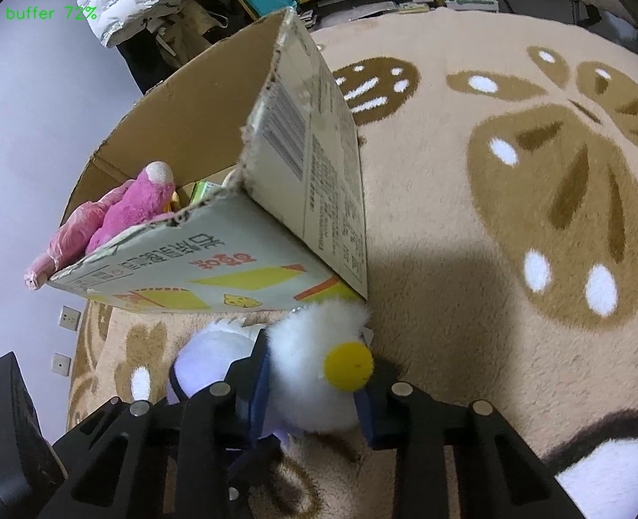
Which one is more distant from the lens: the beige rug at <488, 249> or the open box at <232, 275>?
beige rug
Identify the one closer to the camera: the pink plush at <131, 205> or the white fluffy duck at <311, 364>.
white fluffy duck
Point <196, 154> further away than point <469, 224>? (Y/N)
Y
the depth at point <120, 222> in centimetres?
13.0
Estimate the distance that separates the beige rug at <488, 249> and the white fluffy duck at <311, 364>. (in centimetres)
10.5
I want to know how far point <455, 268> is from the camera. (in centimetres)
12.8
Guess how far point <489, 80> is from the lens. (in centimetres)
16.1
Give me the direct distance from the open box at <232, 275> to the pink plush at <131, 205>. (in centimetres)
9.4
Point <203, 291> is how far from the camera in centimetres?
12.6
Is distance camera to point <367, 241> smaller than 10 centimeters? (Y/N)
N
